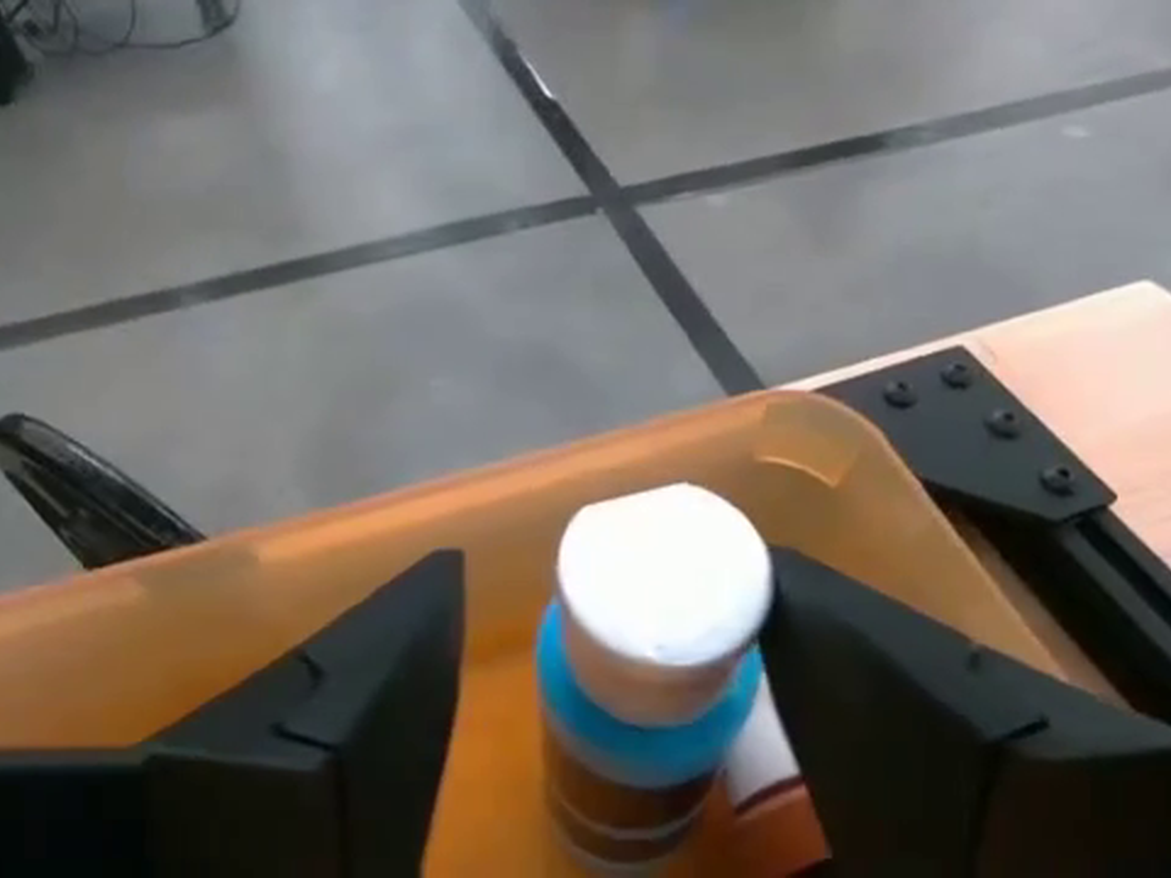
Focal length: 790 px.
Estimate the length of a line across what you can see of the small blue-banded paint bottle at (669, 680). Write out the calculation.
True size ≈ 3.4 cm
Opposite edges: (537, 664), (755, 691)
Size in pixels = sqrt((755 - 537)^2 + (691 - 664)^2) = 220 px
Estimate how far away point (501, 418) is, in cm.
139.4
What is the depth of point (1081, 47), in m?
2.35
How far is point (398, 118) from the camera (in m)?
2.07
